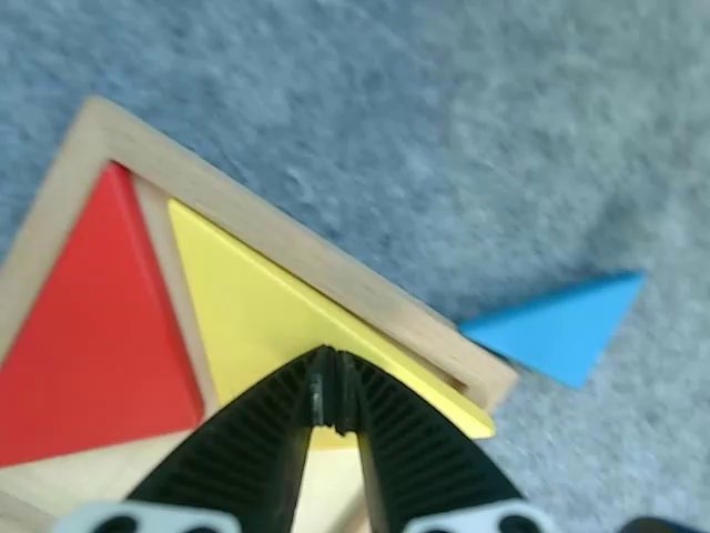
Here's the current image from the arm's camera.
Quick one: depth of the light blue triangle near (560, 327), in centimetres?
12.3
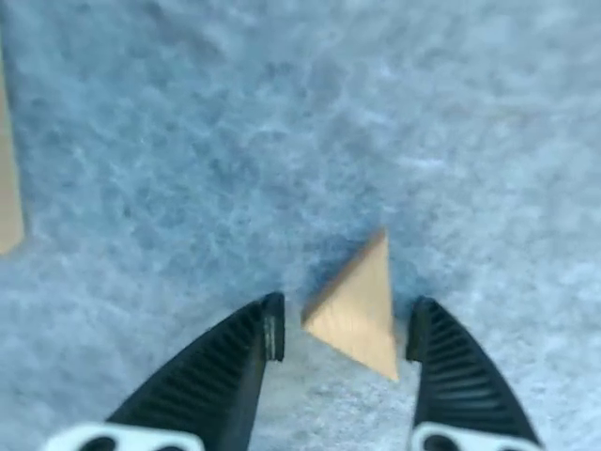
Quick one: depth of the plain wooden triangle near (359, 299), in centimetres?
10.7
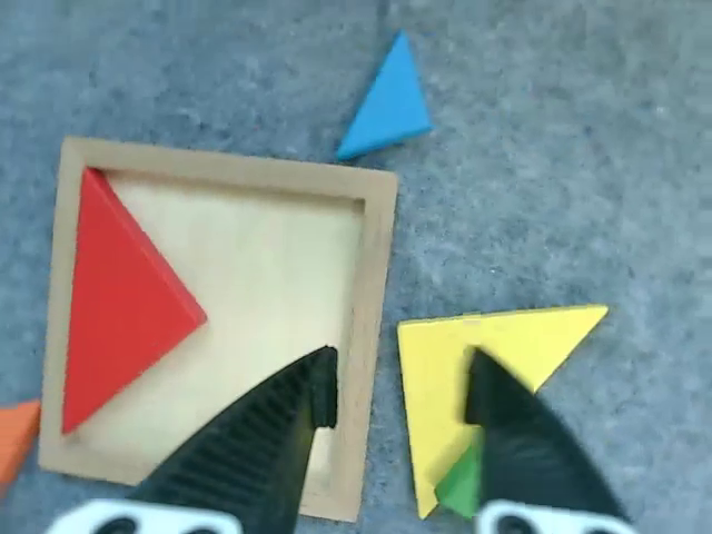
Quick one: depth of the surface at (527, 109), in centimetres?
17.2
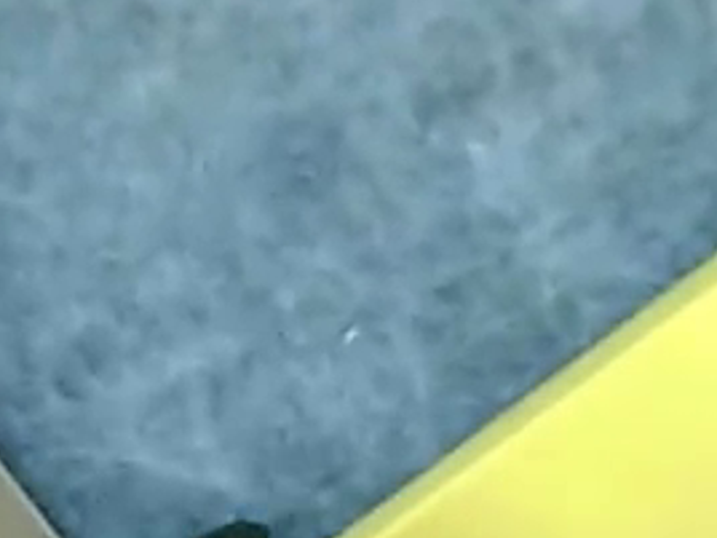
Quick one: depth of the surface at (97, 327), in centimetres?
11.8
